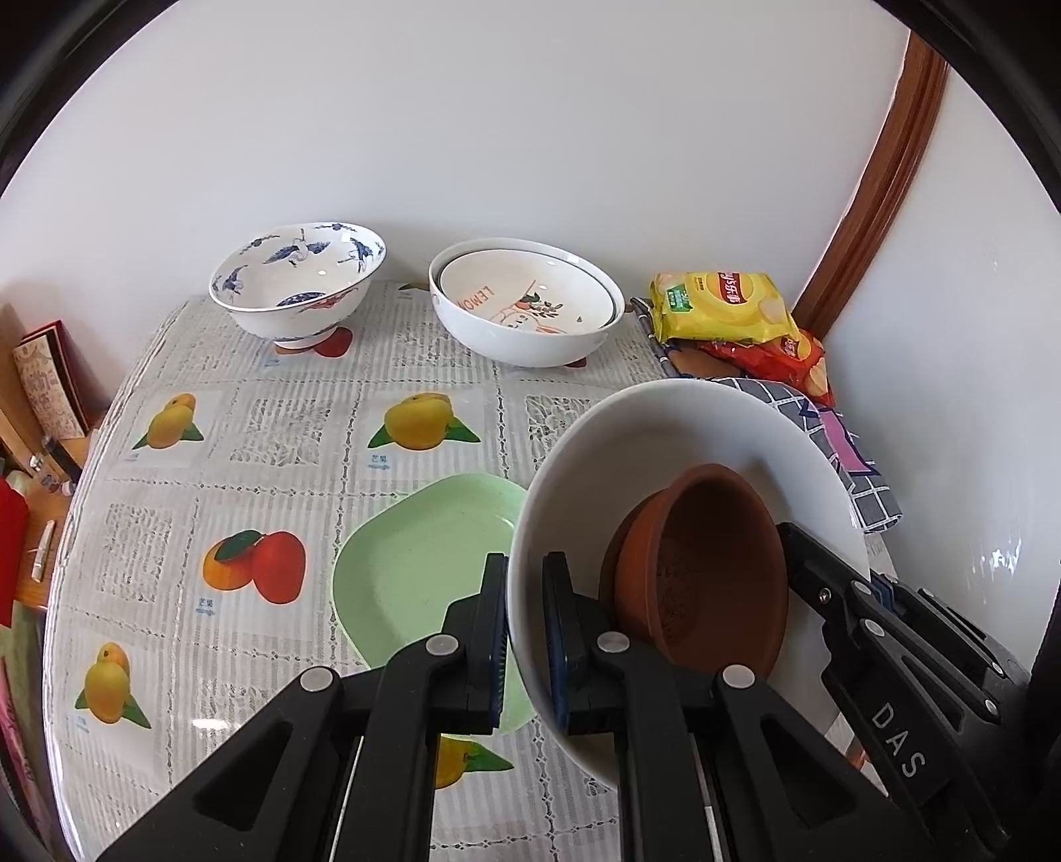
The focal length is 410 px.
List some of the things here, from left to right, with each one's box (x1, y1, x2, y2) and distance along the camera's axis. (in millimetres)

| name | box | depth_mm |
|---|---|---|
| green plastic plate | [332, 473, 534, 733] | 231 |
| brown clay bowl | [613, 463, 788, 677] | 124 |
| checkered cloth | [632, 298, 901, 533] | 387 |
| yellow snack bag | [650, 272, 798, 343] | 411 |
| red snack bag | [696, 330, 835, 408] | 425 |

